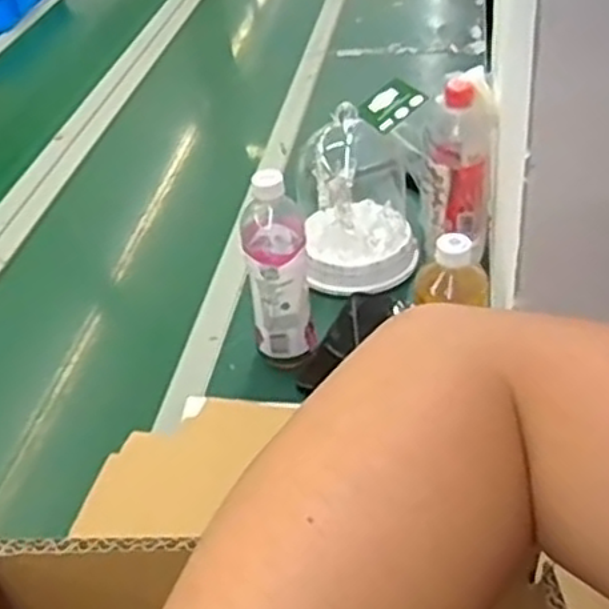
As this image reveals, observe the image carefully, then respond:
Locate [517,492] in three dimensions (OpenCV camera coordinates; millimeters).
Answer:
(63, 55, 252)

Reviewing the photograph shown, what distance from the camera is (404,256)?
1017mm

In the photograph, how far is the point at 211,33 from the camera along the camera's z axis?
192.7 cm

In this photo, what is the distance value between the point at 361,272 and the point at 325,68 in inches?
29.11

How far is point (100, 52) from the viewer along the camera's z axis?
2.416 meters

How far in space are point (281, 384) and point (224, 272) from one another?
19.3 centimetres

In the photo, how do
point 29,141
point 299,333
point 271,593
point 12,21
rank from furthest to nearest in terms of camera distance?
1. point 29,141
2. point 12,21
3. point 299,333
4. point 271,593

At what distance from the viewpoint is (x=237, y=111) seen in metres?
1.938

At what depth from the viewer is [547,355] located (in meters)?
0.263

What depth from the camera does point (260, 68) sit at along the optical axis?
1947 mm

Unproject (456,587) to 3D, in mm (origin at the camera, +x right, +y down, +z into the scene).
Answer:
(42, 78, 235)

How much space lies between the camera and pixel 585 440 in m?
0.244

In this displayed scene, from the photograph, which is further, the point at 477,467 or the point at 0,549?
the point at 0,549

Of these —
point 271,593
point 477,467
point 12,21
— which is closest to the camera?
point 271,593

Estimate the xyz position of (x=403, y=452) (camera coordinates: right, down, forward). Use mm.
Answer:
(28, 43, 246)

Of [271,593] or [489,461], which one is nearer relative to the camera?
[271,593]

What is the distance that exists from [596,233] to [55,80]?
1893mm

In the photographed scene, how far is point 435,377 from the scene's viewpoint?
0.869 ft

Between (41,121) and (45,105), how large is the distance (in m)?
0.048

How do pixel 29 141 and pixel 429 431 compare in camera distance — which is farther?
pixel 29 141

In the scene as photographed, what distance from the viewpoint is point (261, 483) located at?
0.254m

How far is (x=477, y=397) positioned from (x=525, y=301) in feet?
1.405

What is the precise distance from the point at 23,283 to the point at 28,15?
1.143 metres
